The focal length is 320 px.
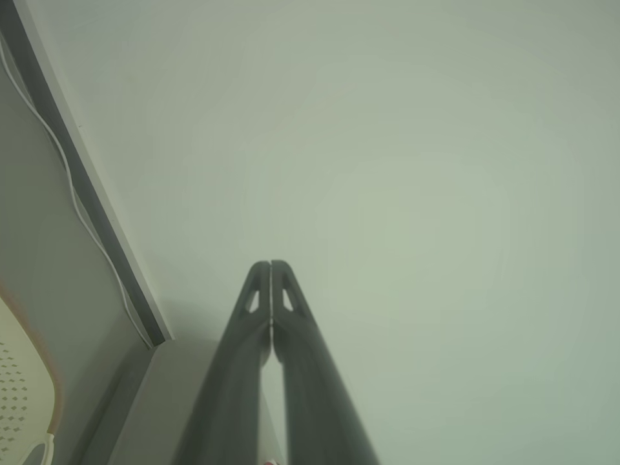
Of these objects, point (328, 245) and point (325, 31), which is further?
point (328, 245)

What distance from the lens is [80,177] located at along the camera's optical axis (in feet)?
2.036

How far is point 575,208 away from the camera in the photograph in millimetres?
618

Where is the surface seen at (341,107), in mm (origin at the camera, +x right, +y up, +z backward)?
(53, 219, -559)

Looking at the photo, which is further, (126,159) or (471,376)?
(471,376)

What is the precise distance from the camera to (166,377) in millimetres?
638

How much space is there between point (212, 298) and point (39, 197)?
444 millimetres

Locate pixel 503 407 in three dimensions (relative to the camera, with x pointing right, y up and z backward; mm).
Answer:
(531, -485, -934)

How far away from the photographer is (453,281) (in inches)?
28.98

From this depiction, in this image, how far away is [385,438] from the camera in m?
1.112

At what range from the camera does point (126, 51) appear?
50.5cm

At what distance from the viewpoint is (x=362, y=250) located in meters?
0.718

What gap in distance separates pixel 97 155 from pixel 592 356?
1.208 meters

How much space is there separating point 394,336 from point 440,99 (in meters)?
0.573

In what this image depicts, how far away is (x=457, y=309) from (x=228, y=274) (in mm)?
541

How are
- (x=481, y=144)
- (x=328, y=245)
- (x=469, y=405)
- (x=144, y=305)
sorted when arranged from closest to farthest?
1. (x=481, y=144)
2. (x=328, y=245)
3. (x=144, y=305)
4. (x=469, y=405)

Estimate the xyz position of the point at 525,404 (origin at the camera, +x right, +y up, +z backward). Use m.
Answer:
(0.575, -0.462, -0.909)

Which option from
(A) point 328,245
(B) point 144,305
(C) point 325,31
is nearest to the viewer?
(C) point 325,31

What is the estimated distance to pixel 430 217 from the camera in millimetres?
666

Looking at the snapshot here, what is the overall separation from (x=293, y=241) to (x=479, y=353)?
55.3cm

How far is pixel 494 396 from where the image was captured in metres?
0.917

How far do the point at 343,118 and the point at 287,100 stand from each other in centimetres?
10.5
